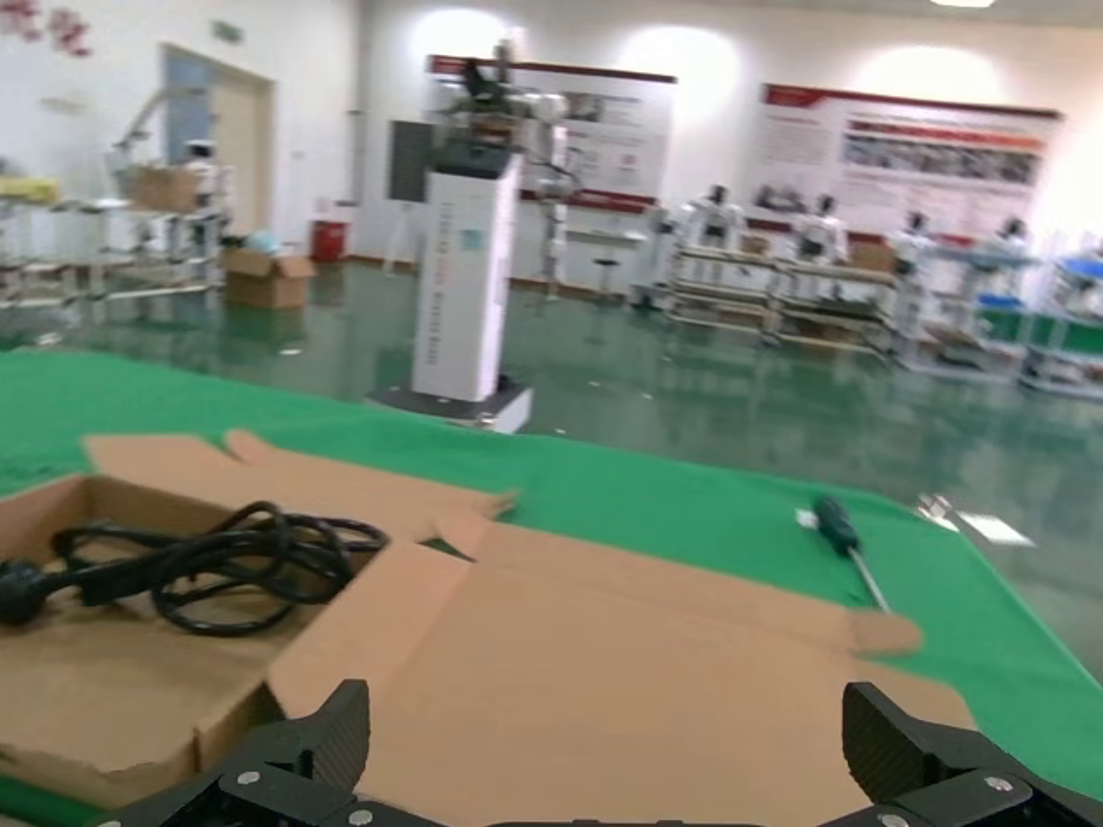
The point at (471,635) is 47 mm above the table.
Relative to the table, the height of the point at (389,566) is 62 mm.
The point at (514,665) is 45 mm above the table.
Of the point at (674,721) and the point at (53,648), the point at (53,648) is lower.
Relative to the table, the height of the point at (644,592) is 51 mm.
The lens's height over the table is 265 mm.
